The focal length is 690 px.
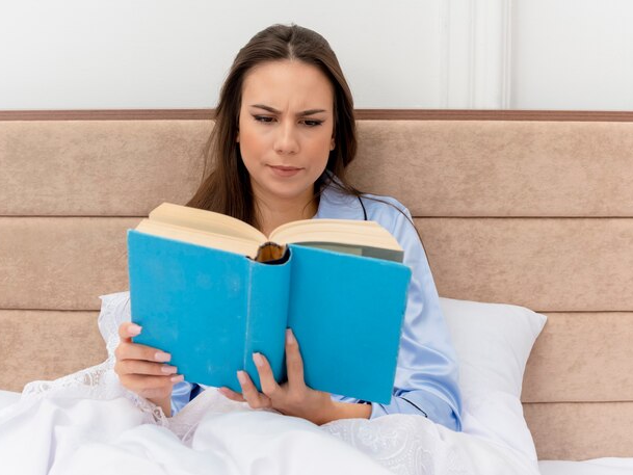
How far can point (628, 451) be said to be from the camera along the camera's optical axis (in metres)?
1.61

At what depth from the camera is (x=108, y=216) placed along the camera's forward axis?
1.62 m

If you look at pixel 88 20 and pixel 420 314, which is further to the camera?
pixel 88 20

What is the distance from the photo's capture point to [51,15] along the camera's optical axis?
170 cm

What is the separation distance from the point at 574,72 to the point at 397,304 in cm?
109

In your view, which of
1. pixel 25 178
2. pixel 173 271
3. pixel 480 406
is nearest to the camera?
pixel 173 271

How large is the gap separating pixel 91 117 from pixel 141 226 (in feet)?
2.54

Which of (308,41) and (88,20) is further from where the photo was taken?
(88,20)

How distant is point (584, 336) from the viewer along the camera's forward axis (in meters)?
1.60

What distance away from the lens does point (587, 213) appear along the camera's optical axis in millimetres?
1581

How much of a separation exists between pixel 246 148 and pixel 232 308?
0.54m

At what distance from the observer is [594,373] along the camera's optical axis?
5.24 feet

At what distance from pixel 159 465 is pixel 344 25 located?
1161 millimetres

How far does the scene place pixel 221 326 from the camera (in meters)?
0.92

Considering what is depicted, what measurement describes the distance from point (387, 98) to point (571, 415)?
875mm

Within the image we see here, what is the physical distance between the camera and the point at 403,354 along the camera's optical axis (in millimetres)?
1327

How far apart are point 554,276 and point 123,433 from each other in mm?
1034

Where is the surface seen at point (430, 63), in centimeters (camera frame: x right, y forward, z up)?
(28, 170, 43)

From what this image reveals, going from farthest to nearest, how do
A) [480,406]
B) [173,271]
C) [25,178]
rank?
[25,178] → [480,406] → [173,271]

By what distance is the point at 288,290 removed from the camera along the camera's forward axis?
0.89 metres

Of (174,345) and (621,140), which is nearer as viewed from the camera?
(174,345)

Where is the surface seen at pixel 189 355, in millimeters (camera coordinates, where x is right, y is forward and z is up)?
(-179, 969, -167)

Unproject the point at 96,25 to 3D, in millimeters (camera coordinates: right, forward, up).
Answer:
(-544, 1699, 524)
